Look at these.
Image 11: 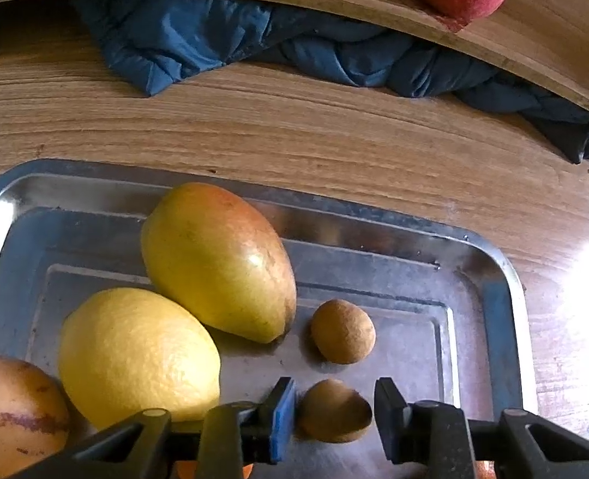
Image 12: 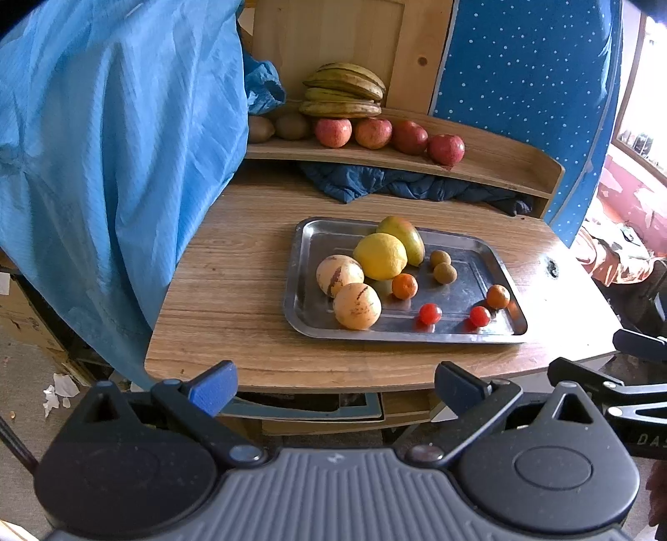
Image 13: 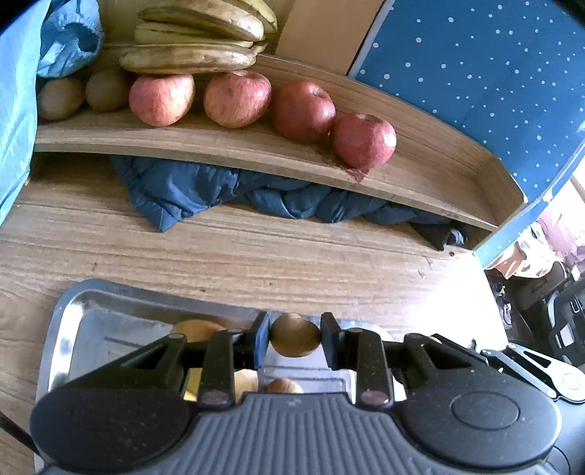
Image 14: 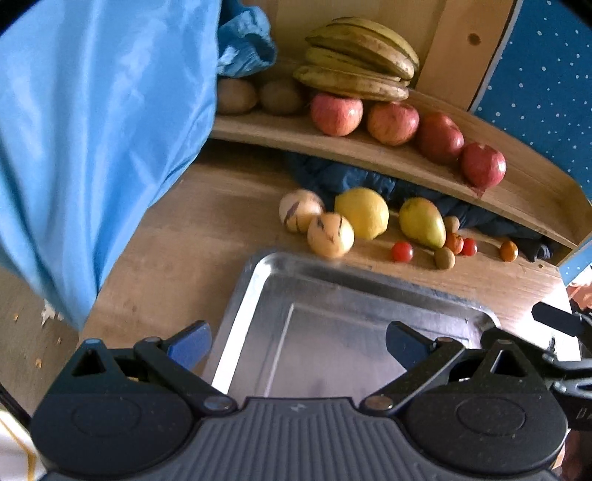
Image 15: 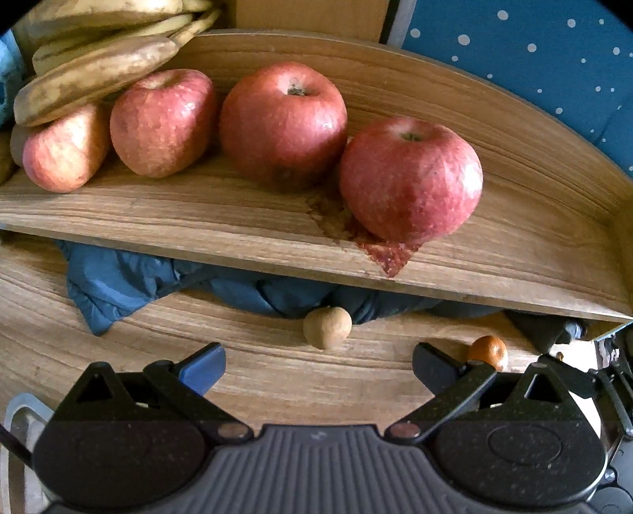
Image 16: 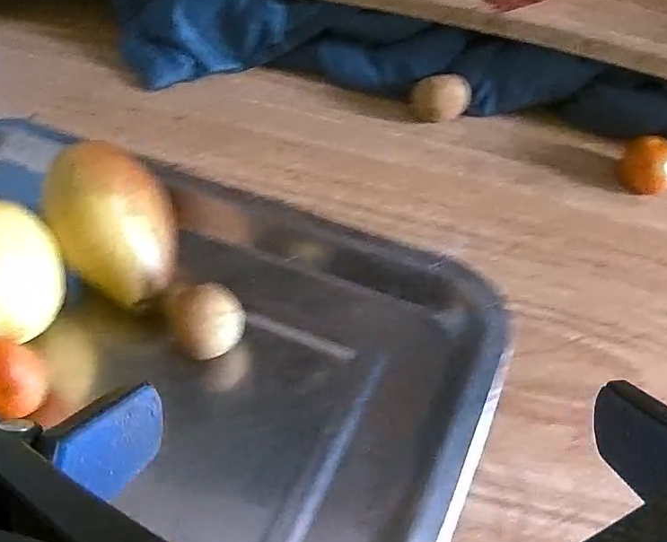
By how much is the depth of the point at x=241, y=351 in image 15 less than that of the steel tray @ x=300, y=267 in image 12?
7.2 inches
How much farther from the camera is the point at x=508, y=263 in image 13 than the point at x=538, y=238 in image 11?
36.1 inches
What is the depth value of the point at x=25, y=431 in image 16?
3.6 inches
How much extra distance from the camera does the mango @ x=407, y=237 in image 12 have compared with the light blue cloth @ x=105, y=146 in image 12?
5.3 inches
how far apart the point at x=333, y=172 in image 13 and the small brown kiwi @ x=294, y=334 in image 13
7.1 inches
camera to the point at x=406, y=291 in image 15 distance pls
5.9 inches
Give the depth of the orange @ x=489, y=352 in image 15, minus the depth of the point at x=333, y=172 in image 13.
-3.5 inches
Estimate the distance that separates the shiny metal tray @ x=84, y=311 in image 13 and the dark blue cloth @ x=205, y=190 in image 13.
6.3 inches
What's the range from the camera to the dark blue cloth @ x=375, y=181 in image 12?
20.2 inches
